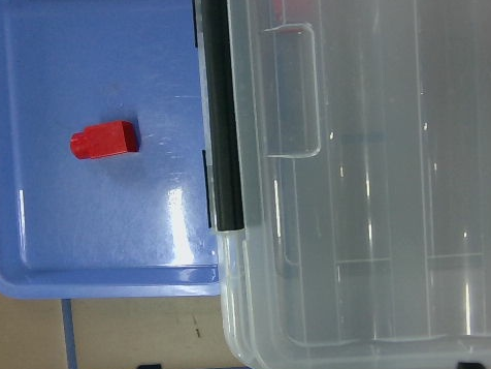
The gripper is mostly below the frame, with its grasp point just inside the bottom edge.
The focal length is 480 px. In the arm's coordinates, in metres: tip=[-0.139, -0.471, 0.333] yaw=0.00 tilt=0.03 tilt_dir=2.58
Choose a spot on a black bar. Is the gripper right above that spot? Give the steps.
Black bar: pixel (227, 189)
Spot straight below the gripper: (294, 222)
Error right in the image ≈ -0.047 m
Error up in the image ≈ 0.048 m
Image right, in the arm's axes = (cos(yaw), sin(yaw)) = (cos(0.00), sin(0.00)) = (1.000, 0.000)
Image up, in the arm's axes = (-sin(yaw), cos(yaw)) = (0.000, 1.000)
Move = error right × image right + error up × image up = -0.047 × (1.000, 0.000) + 0.048 × (0.000, 1.000) = (-0.047, 0.048) m
Target = tip + move = (-0.139, -0.471) + (-0.047, 0.048) = (-0.186, -0.423) m
Length of the move = √((-0.047)² + 0.048²) = 0.067 m
Lined up (within 0.02 m)? 0.067 ≥ 0.02, so no
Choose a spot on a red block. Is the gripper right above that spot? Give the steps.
Red block: pixel (112, 137)
Spot straight below the gripper: (294, 222)
Error right in the image ≈ -0.174 m
Error up in the image ≈ 0.087 m
Image right, in the arm's axes = (cos(yaw), sin(yaw)) = (cos(0.00), sin(0.00)) = (1.000, 0.000)
Image up, in the arm's axes = (-sin(yaw), cos(yaw)) = (0.000, 1.000)
Move = error right × image right + error up × image up = -0.174 × (1.000, 0.000) + 0.087 × (0.000, 1.000) = (-0.174, 0.087) m
Target = tip + move = (-0.139, -0.471) + (-0.174, 0.087) = (-0.313, -0.384) m
Length of the move = √((-0.174)² + 0.087²) = 0.195 m
Lined up (within 0.02 m)? 0.195 ≥ 0.02, so no
